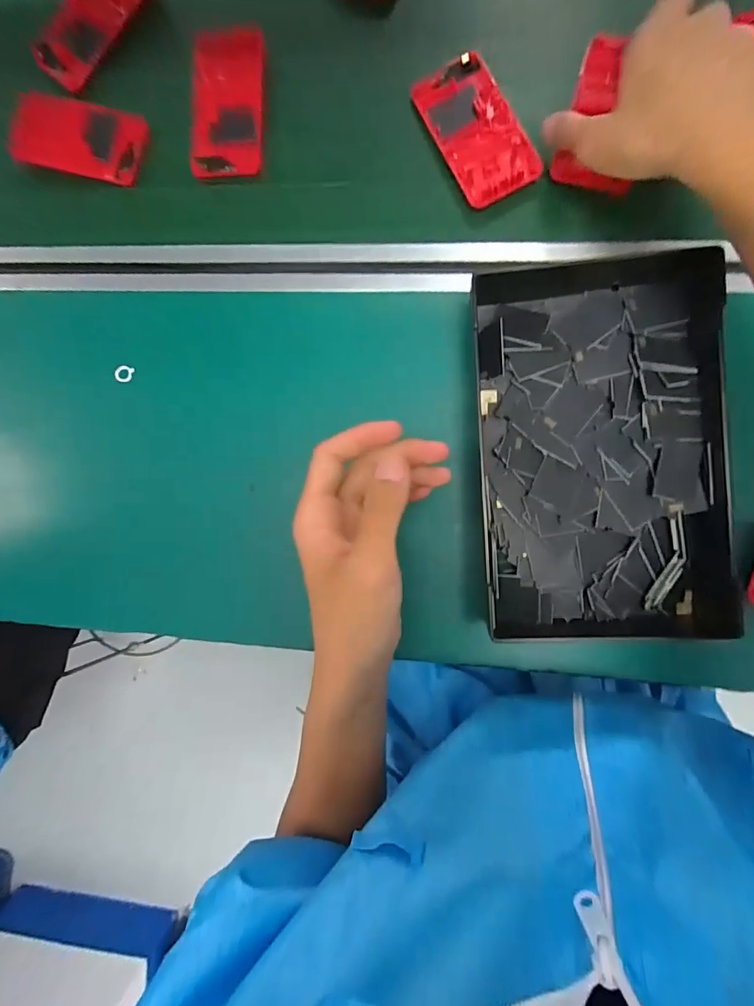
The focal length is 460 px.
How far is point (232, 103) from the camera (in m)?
0.39
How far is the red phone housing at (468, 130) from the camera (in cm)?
37.0
